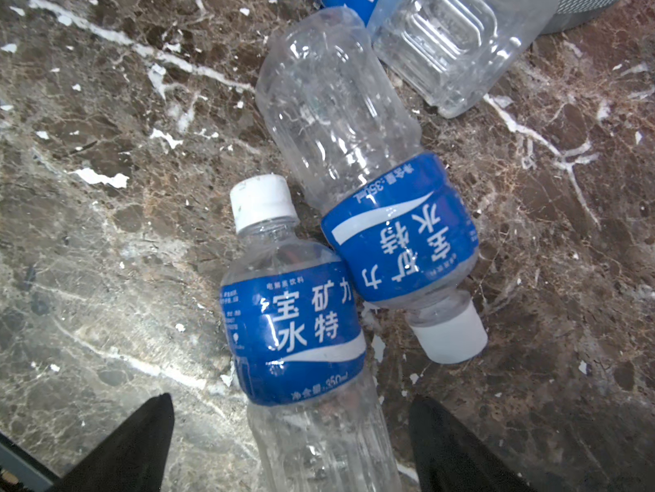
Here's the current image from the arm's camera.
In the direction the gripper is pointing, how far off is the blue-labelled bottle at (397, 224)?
Still 4.3 centimetres.
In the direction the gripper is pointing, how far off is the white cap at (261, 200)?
Still 6.1 centimetres.
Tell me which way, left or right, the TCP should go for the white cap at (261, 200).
Left, I think.
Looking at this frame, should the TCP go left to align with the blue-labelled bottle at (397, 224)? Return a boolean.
false
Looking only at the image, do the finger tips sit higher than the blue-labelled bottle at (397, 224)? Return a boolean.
False.
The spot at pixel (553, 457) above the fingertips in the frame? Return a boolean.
False.
